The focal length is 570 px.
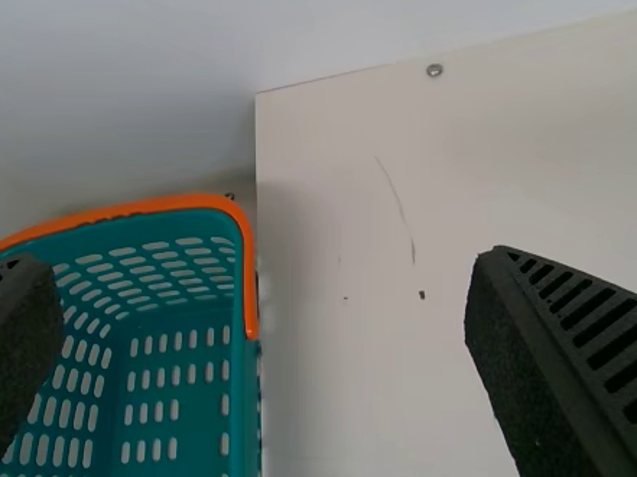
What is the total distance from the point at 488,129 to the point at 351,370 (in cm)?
23.5

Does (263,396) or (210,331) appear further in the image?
(210,331)

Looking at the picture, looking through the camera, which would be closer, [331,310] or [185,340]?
[331,310]

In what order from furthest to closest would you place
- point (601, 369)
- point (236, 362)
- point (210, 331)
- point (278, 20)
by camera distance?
point (210, 331)
point (278, 20)
point (236, 362)
point (601, 369)

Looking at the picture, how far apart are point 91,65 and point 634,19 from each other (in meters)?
0.487

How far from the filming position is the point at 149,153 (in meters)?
0.629

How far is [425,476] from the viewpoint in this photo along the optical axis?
0.388 m

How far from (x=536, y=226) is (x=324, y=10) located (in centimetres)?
24.6

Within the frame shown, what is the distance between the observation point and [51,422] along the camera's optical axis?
53.1 cm

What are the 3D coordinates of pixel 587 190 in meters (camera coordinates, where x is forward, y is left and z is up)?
(0.442, -0.210, 0.038)

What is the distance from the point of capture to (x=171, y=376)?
62.0 cm

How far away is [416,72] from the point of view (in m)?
0.526

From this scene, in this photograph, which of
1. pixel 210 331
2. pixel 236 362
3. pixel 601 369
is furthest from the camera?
pixel 210 331

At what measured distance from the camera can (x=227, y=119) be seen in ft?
1.915

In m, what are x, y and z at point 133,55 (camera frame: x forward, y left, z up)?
(0.498, 0.167, 0.165)

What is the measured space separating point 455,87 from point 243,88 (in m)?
0.201

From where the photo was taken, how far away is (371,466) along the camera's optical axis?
0.398 m

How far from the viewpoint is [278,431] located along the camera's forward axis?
1.390 ft

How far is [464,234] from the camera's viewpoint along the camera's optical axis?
0.452 m

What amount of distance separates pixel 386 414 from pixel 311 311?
98 mm

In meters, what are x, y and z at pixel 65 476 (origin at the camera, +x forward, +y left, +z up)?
(0.537, 0.242, -0.227)

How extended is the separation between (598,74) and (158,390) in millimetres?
534

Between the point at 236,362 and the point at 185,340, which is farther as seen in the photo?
the point at 185,340
